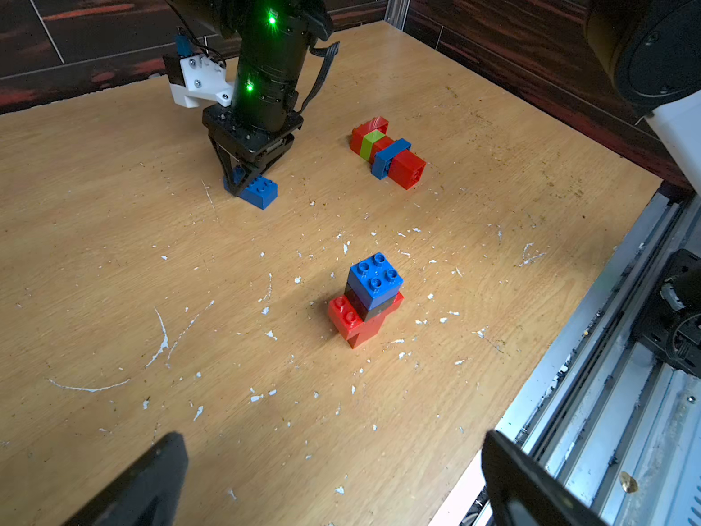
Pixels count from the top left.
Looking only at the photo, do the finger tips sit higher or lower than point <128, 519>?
Higher
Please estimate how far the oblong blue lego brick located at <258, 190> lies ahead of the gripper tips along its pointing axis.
About 31.9 cm
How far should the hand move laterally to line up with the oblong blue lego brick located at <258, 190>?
8.2 cm to the left
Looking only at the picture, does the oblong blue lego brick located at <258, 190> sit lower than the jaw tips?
No
